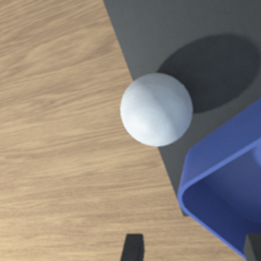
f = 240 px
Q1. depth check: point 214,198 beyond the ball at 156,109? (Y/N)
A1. Y

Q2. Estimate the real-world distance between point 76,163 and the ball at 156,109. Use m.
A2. 0.197 m

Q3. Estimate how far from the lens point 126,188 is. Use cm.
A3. 35.3 cm

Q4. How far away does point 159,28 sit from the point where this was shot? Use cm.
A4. 22.4 cm

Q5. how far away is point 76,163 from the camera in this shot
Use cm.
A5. 35.6 cm

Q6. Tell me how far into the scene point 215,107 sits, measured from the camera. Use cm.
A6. 24.3 cm

